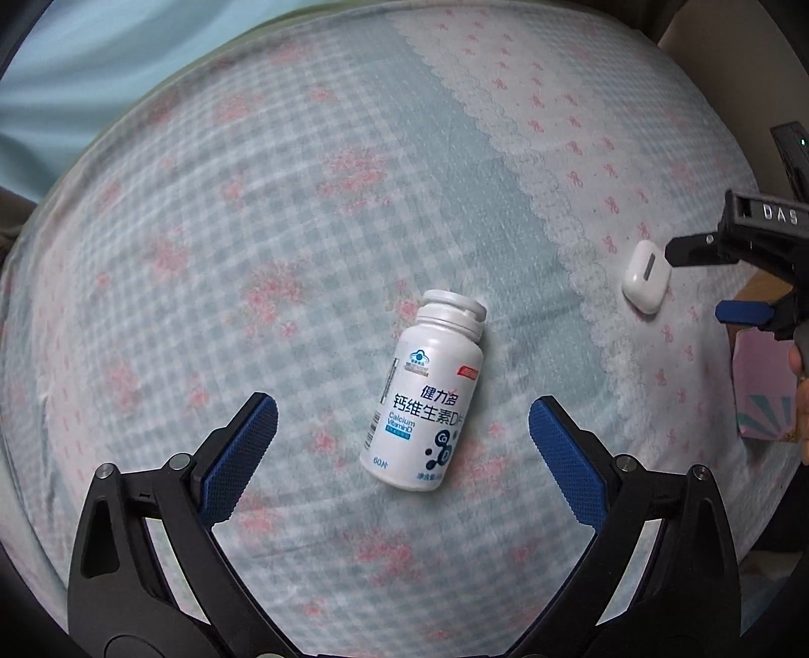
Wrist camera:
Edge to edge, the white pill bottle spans 45 millimeters.
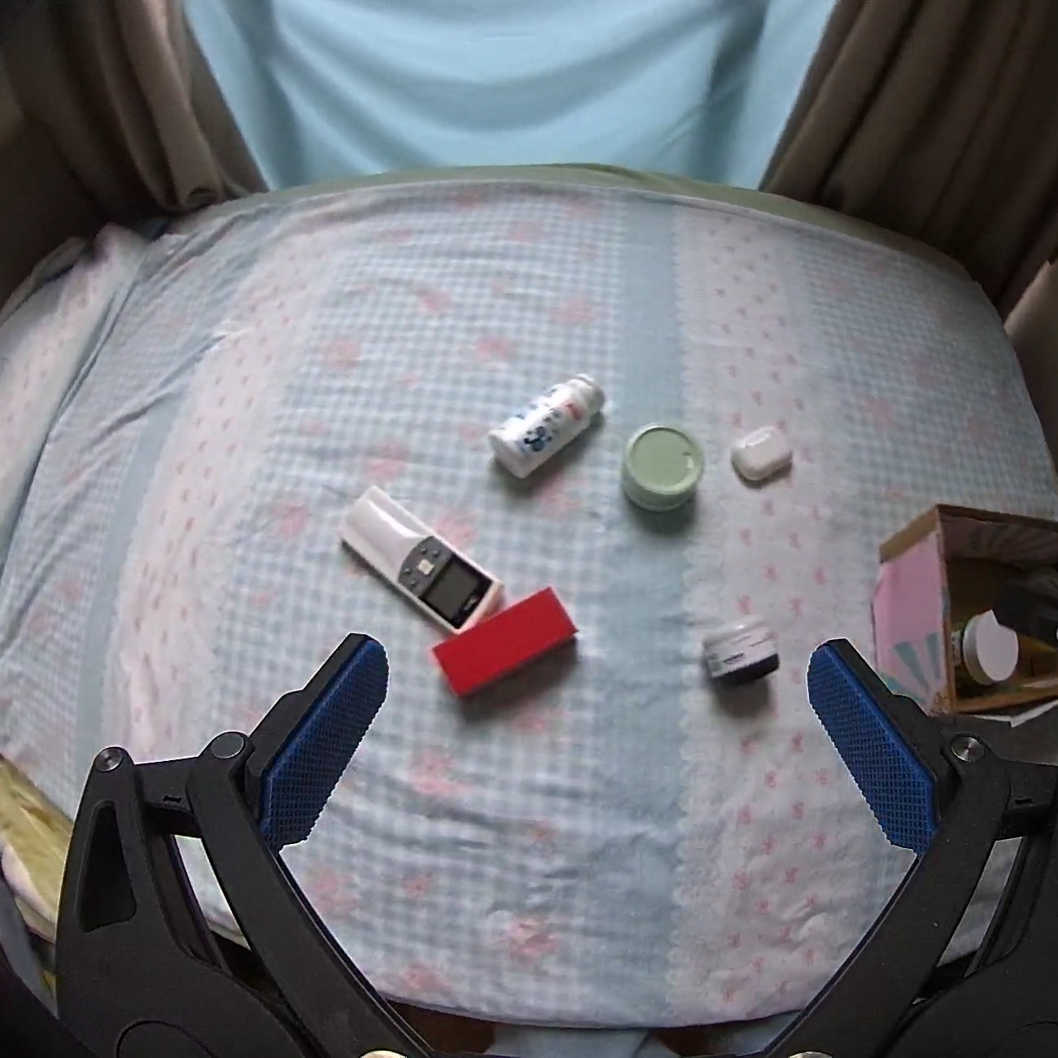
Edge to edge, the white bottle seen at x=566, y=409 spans 47 millimeters.
